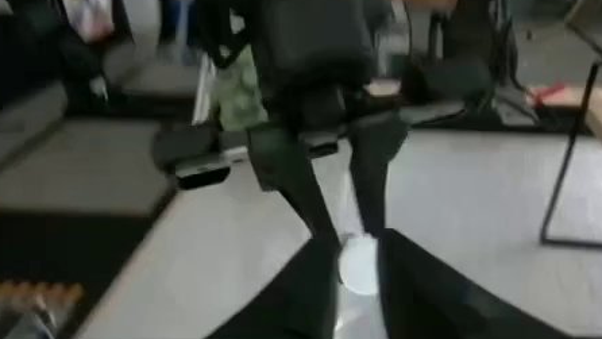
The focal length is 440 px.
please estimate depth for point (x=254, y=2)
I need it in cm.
About 23.2cm.
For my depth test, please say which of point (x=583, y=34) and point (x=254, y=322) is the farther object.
Point (x=583, y=34).
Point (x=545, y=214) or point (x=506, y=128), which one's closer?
Point (x=545, y=214).
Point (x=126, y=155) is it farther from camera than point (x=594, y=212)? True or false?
True.
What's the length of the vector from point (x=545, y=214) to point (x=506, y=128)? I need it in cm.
About 20.6cm.
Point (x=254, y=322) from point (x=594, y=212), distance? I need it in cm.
About 50.5cm.
